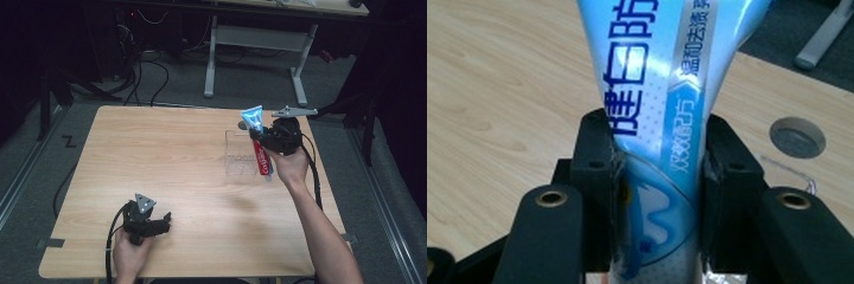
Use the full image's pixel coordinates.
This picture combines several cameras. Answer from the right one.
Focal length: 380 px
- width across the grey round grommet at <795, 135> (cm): 5
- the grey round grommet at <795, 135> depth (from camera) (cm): 35
